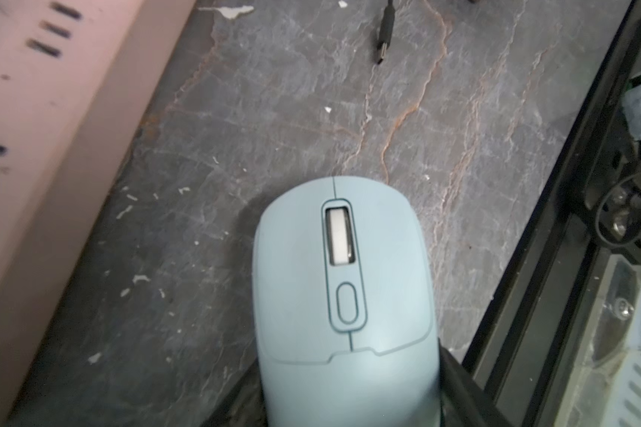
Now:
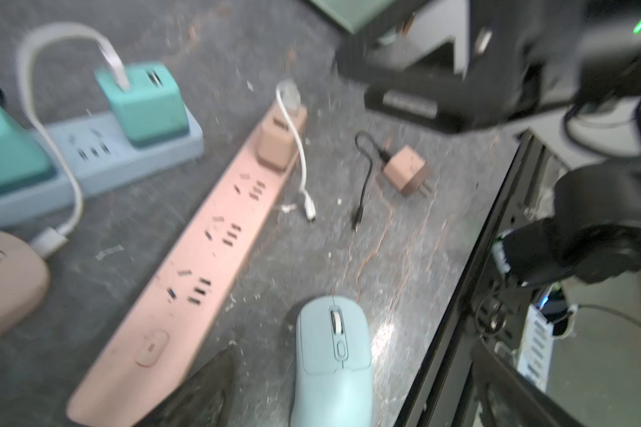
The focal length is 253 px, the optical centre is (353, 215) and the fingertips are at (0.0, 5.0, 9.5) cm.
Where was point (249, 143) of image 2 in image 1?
out of view
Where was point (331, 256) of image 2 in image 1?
[331, 112]
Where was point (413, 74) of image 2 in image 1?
out of view
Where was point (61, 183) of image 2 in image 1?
out of view
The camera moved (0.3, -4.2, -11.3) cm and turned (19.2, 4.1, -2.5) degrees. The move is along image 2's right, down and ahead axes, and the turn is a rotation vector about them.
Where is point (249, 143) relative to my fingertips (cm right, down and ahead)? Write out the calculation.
Match in image 1: out of view, so can't triangulate
Estimated depth ≈ 23.0 cm
Right of the camera ≈ -9.5 cm
Down from the camera ≈ -6.2 cm
Offset = (right, down, depth) - fingertips = (-9.5, -6.2, 23.0) - (0.0, 5.0, 9.5) = (-9.5, -11.2, 13.5) cm
Between the fingers? no
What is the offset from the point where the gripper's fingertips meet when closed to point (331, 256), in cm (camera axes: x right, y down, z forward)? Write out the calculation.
Match in image 1: (331, 112)
Lens distortion: small, but non-square pixels can throw off triangulation
Estimated depth ≈ 24.6 cm
Right of the camera ≈ -2.1 cm
Down from the camera ≈ 3.7 cm
Offset = (right, down, depth) - fingertips = (-2.1, 3.7, 24.6) - (0.0, 5.0, 9.5) = (-2.1, -1.3, 15.1) cm
Between the fingers? no
